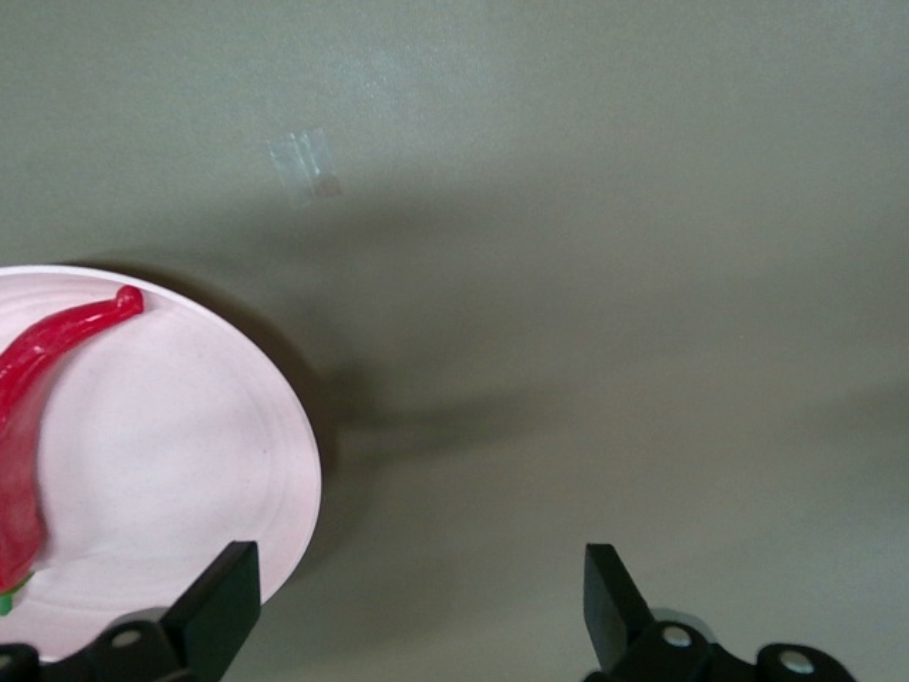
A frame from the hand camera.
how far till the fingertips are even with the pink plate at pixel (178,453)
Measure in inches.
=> 4.1
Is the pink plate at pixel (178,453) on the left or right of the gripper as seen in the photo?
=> left
